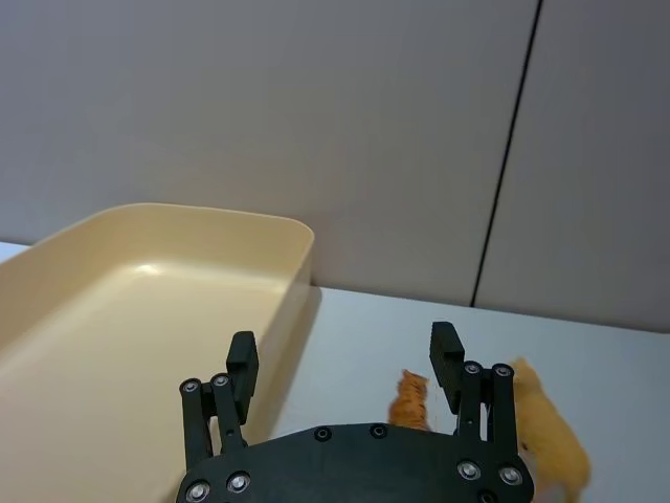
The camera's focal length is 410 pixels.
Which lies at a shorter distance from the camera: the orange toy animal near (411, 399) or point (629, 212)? the orange toy animal near (411, 399)
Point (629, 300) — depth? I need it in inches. around 16.1 inches
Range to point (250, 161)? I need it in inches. around 16.7 inches
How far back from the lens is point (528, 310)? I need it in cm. around 43.8 centimeters
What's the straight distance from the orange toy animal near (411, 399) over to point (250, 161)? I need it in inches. around 11.0 inches
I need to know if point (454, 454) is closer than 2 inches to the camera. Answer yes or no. no
